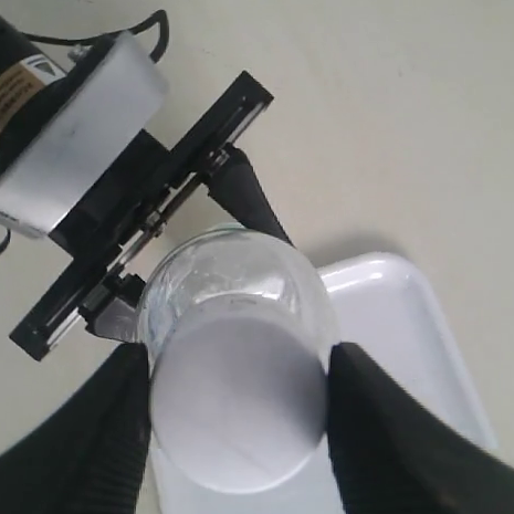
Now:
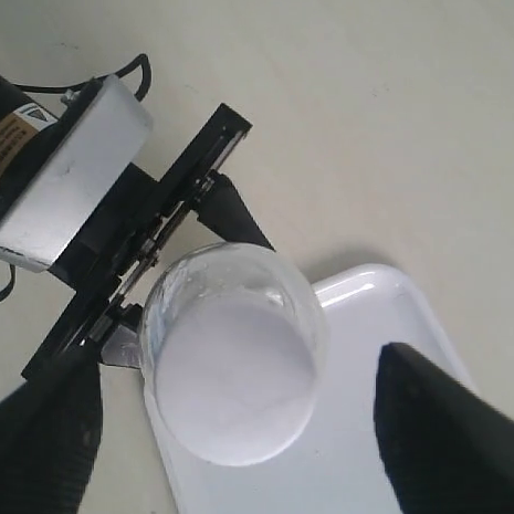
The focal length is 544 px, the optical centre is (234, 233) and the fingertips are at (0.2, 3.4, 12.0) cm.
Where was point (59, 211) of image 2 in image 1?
[60, 176]
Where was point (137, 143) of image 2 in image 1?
[150, 109]
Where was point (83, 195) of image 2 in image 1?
[89, 160]
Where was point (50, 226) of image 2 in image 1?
[49, 191]
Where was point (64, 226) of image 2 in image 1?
[65, 192]
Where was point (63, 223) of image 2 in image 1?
[64, 190]
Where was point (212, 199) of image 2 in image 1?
[226, 175]
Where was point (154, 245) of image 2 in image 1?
[159, 219]
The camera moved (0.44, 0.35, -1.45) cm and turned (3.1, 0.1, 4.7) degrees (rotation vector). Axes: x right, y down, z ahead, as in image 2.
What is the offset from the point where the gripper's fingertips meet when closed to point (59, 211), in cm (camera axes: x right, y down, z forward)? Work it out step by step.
Match in image 1: (60, 176)
Lens distortion: small
With the camera's turn undone = (60, 176) rotated by (-3.1, -0.1, -4.7) degrees = (57, 220)
Shift in y = 220 - 211 = 9 px, too small to triangulate
Estimated depth ~ 18.4 cm
Right of the camera = (x - centre x) * depth / focal length = (59 - 234) * 18.4 / 544 = -5.9 cm
Down from the camera = (y - centre y) * depth / focal length = (211 - 233) * 18.4 / 544 = -0.7 cm
From the fingertips = (right, down, depth) - fingertips = (-5.9, -0.7, 18.4) - (0.2, 3.4, 12.0) = (-6.1, -4.1, 6.4) cm
Between the fingers? no
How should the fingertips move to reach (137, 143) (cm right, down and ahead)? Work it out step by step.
Match in image 1: (150, 109)
Lens distortion: small
With the camera's turn undone = (150, 109) rotated by (-3.1, -0.1, -4.7) degrees = (141, 147)
Shift in x = 141 - 137 = 4 px, too small to triangulate
Estimated depth ~ 19.1 cm
Right of the camera = (x - centre x) * depth / focal length = (137 - 234) * 19.1 / 544 = -3.4 cm
Down from the camera = (y - centre y) * depth / focal length = (143 - 233) * 19.1 / 544 = -3.2 cm
From the fingertips = (right, down, depth) - fingertips = (-3.4, -3.2, 19.1) - (0.2, 3.4, 12.0) = (-3.6, -6.6, 7.1) cm
Between the fingers? no
